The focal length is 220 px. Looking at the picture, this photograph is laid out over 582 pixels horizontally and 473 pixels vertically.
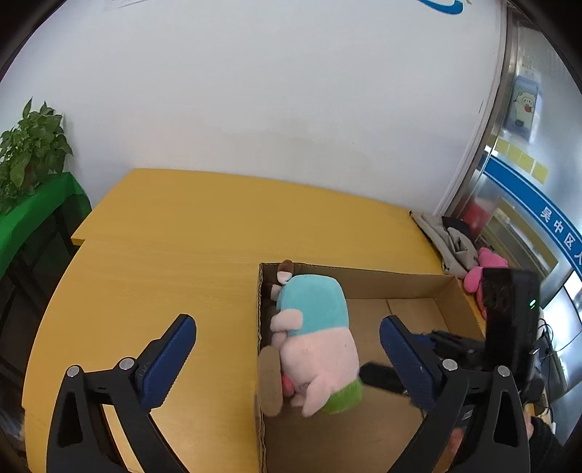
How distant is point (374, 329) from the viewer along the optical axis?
1.216ft

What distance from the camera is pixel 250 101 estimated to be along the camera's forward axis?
56.0cm

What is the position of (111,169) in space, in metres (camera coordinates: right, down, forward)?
(-0.663, -0.307, 0.607)

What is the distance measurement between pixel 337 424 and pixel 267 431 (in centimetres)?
9.7

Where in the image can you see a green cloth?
(40,215)

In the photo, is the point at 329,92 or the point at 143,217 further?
the point at 329,92

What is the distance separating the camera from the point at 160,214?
0.48 metres

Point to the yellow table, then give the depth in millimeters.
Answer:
(153, 255), 384 millimeters

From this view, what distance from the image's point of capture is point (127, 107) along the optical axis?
1.558 ft

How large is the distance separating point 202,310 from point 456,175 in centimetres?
114.6

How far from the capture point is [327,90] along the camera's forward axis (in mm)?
554

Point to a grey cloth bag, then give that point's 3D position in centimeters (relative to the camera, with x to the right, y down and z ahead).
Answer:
(447,240), at (59.0, -3.9, 66.9)

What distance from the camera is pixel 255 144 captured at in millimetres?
661

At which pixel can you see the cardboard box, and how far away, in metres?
[407, 282], 0.396 metres

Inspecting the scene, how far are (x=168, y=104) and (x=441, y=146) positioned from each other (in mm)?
1029

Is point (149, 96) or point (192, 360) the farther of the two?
point (149, 96)

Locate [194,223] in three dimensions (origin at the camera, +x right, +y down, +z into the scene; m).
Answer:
(-0.213, -0.063, 0.481)

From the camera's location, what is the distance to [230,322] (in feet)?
1.08

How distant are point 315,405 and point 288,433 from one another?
6.7 cm

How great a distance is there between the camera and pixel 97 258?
332mm

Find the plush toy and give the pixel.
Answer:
(317, 338)

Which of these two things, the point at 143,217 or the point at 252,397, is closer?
the point at 252,397

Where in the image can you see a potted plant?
(31, 146)
